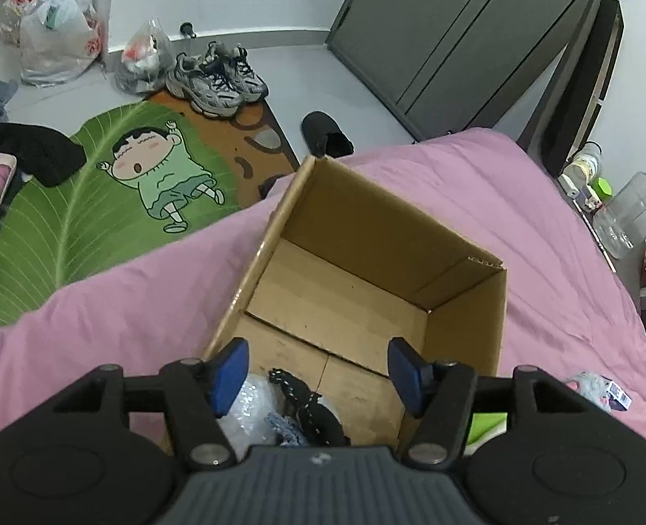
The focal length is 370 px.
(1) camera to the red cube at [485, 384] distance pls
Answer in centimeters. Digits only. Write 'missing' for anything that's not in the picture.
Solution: missing
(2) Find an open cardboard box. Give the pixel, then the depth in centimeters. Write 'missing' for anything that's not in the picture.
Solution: [468, 318], 25.1 cm
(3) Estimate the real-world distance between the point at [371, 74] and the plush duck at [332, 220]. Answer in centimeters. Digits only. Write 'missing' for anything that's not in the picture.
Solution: missing
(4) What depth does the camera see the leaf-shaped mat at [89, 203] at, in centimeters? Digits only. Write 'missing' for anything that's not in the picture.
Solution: 70.1
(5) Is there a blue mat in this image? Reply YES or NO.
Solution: NO
